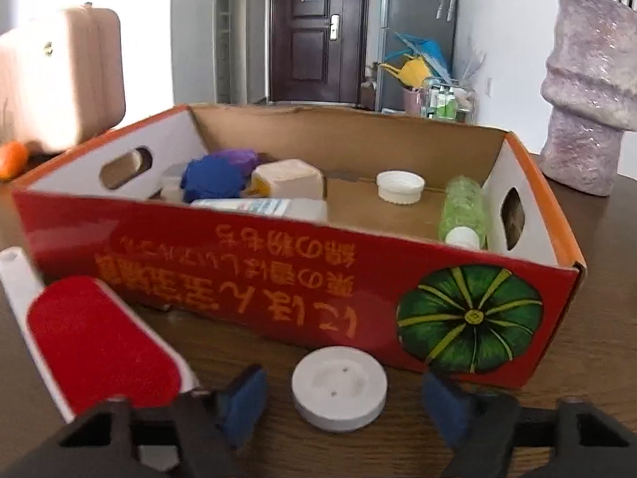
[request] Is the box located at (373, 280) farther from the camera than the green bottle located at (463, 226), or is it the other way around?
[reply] the green bottle
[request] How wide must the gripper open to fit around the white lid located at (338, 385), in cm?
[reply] 3.8 centimeters
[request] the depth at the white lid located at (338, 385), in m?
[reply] 0.154 meters
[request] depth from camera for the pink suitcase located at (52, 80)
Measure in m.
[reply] 0.380 meters
